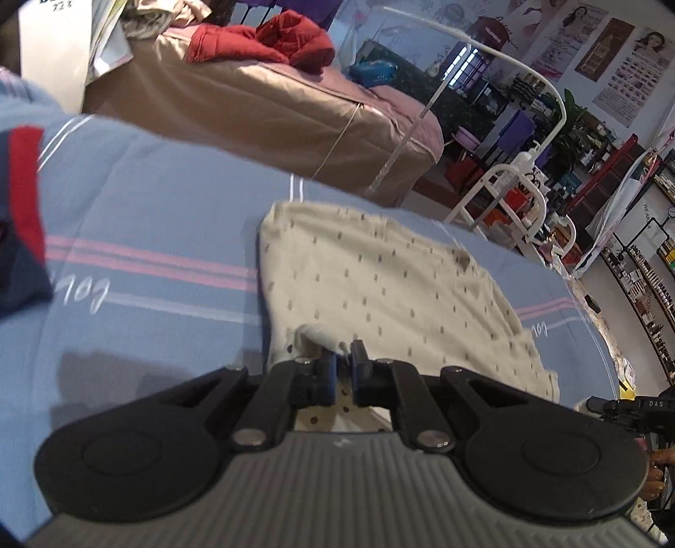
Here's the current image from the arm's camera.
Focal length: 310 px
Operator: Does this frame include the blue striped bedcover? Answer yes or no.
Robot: yes
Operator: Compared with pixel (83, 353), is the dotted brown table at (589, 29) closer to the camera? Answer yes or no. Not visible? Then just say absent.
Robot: absent
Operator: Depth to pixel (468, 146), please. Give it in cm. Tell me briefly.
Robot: Pixel (468, 146) has a depth from the camera of 320.6 cm.
